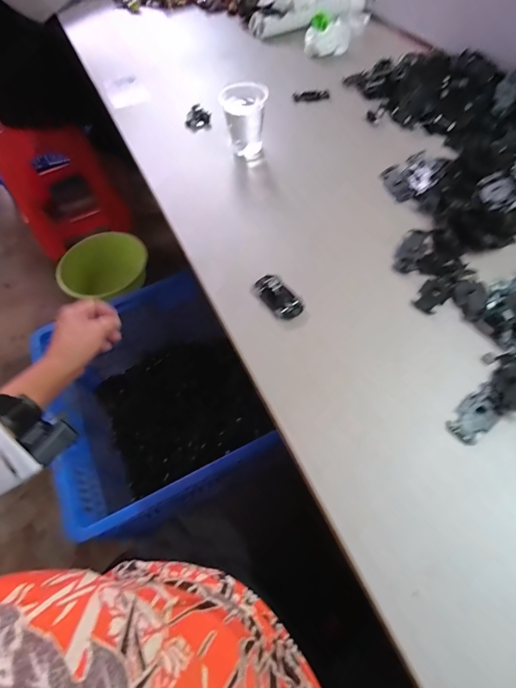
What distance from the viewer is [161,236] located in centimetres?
145.0

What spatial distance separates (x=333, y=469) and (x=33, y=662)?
26.3cm

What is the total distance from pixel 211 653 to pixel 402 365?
0.964 ft

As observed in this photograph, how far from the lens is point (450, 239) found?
0.417 meters

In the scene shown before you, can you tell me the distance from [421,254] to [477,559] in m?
0.306

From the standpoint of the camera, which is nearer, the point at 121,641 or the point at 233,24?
the point at 121,641

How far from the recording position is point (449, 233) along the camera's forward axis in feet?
1.376

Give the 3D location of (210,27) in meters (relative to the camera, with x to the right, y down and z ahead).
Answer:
(-0.105, -0.697, 0.791)

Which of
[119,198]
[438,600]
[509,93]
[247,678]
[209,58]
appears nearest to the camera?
[247,678]

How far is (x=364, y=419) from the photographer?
1.195ft

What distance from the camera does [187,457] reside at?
2.963 feet

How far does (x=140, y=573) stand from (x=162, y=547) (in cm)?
5.3

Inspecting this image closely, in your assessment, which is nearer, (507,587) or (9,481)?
(507,587)

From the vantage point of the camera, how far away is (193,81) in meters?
0.646

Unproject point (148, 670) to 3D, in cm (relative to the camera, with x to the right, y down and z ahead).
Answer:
(-6.1, 18.1, 19.9)

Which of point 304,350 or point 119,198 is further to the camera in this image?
point 119,198

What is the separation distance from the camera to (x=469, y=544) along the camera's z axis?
0.973ft

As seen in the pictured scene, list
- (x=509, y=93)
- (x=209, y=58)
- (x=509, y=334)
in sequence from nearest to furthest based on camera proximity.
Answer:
(x=509, y=334), (x=509, y=93), (x=209, y=58)

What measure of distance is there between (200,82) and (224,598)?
30.61 inches

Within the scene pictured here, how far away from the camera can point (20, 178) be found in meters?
1.241

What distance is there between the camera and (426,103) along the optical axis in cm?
55.7

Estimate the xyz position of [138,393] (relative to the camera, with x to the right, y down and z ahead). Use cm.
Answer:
(-33.0, 13.5, 98.6)

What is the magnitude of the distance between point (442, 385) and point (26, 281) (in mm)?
1559
